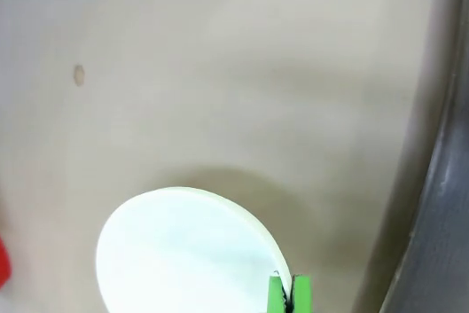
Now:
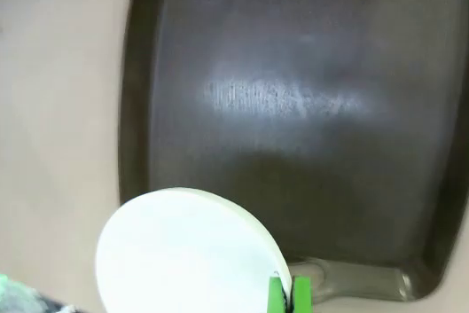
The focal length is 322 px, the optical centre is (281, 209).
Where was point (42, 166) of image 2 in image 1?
out of view
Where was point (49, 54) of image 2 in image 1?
[217, 158]
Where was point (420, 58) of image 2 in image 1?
out of view
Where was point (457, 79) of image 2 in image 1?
out of view
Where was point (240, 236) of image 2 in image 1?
moved
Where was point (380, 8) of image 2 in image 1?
out of view
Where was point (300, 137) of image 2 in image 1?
out of view
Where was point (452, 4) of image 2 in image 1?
out of view
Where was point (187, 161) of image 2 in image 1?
out of view
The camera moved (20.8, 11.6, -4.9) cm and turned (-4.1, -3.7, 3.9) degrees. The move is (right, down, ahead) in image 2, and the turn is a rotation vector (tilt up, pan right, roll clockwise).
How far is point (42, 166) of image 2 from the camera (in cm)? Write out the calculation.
Match in image 1: out of view, so can't triangulate
Depth by eye ≈ 28.5 cm
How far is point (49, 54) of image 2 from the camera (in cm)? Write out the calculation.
Match in image 1: (217, 158)
Lens distortion: too large to triangulate
Depth by eye ≈ 23.8 cm
